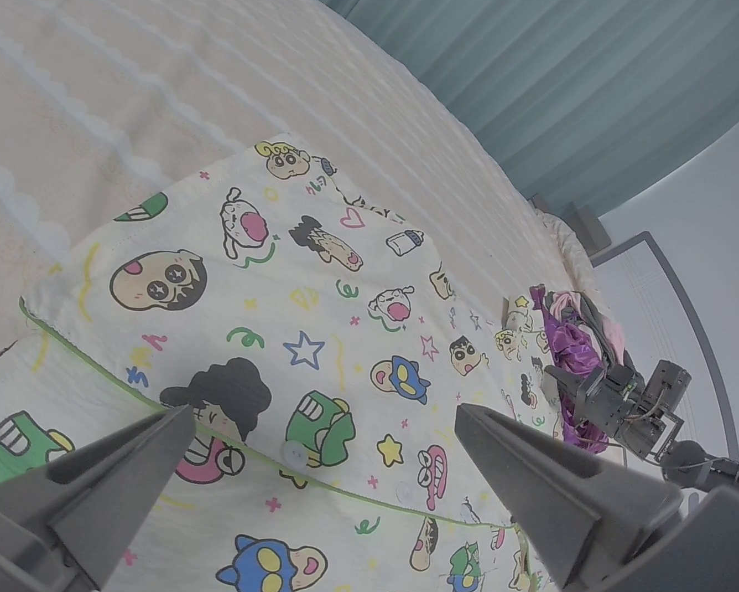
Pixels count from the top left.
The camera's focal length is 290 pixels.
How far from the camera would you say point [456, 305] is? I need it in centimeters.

about 32.9 centimeters

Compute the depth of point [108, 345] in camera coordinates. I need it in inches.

about 3.9 inches

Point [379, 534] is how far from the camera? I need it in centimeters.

about 15.6 centimeters

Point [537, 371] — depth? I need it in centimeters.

about 40.6 centimeters

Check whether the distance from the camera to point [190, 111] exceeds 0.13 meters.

yep

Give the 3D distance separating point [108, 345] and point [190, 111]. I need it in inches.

about 7.9 inches

